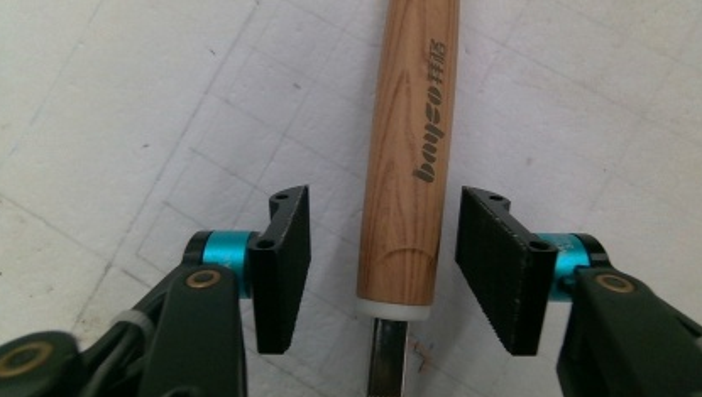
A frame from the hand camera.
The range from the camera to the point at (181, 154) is 12.1 cm.
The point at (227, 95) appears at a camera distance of 12.1 cm.
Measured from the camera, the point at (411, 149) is 9.5 cm away.
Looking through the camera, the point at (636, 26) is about 11.4 cm away.
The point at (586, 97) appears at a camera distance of 11.3 cm.
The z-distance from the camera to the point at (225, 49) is 12.2 cm.
